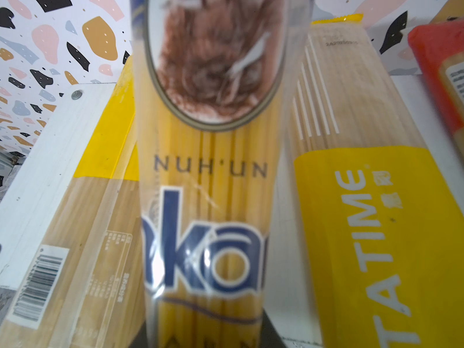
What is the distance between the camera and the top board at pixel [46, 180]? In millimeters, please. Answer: 179
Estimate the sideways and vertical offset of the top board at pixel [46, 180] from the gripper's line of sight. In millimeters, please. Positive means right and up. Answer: -148, +2
